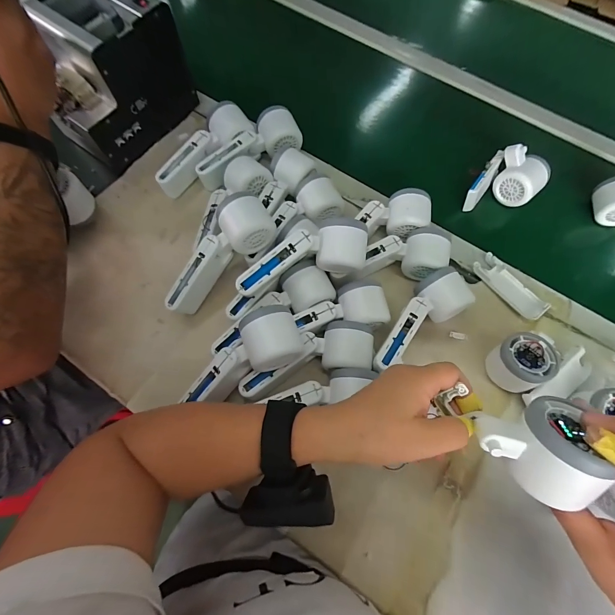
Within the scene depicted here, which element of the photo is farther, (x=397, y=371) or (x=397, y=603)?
(x=397, y=603)

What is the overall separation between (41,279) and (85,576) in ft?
0.869

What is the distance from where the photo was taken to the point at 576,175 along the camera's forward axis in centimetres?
51.8

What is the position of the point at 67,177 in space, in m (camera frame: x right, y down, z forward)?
(-0.289, -0.156, 0.375)

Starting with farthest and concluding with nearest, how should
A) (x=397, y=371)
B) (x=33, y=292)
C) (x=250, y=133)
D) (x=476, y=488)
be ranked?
(x=250, y=133) → (x=476, y=488) → (x=33, y=292) → (x=397, y=371)

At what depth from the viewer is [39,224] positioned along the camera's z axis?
31.2cm

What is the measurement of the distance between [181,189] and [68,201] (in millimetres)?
139

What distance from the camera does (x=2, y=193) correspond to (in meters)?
0.291

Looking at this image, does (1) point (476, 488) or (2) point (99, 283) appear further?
(2) point (99, 283)

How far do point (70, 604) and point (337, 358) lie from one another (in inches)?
10.67

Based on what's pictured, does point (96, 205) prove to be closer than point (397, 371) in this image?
No

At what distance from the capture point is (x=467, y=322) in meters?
0.413

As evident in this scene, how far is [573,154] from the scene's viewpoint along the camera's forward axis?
0.532 meters

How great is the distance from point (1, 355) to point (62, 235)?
0.141 m

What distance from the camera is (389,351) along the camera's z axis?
35.4cm

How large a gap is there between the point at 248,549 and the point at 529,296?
467 millimetres

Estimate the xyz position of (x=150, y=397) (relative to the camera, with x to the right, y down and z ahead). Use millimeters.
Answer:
(-187, 107, 372)

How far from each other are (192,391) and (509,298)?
41.9 centimetres

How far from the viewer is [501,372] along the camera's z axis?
38.3 centimetres

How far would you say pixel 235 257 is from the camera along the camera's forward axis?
16.34 inches

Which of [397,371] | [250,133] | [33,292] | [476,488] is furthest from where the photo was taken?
[250,133]

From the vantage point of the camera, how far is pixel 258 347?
309 mm

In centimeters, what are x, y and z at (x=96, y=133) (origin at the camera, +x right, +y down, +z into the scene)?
(-27.5, -22.6, 40.6)
